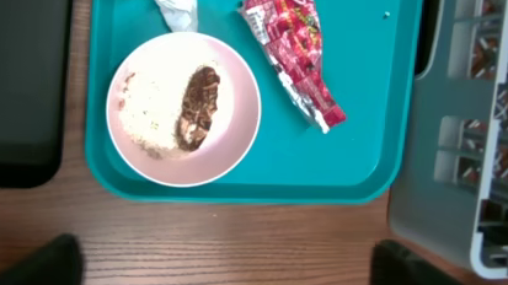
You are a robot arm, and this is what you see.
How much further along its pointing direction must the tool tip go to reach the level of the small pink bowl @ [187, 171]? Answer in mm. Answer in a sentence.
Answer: The gripper's remaining advance to be level with the small pink bowl @ [187, 171] is 206 millimeters.
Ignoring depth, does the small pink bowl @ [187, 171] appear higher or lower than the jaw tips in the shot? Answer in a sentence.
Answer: In the shot, the small pink bowl @ [187, 171] appears higher than the jaw tips.
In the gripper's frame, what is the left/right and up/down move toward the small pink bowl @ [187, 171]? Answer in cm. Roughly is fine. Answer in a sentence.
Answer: The in-plane displacement from the gripper axis to the small pink bowl @ [187, 171] amounts to 3 centimeters to the left and 11 centimeters down.
